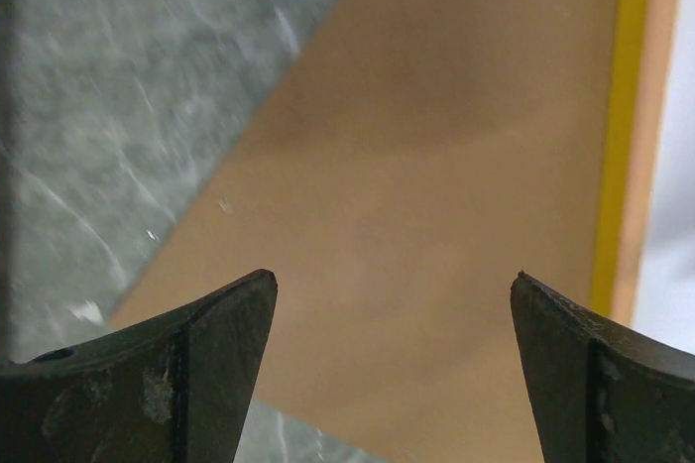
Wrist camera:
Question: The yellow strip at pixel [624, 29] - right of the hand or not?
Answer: Yes.

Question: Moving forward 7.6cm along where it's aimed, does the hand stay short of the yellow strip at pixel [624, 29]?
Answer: Yes.

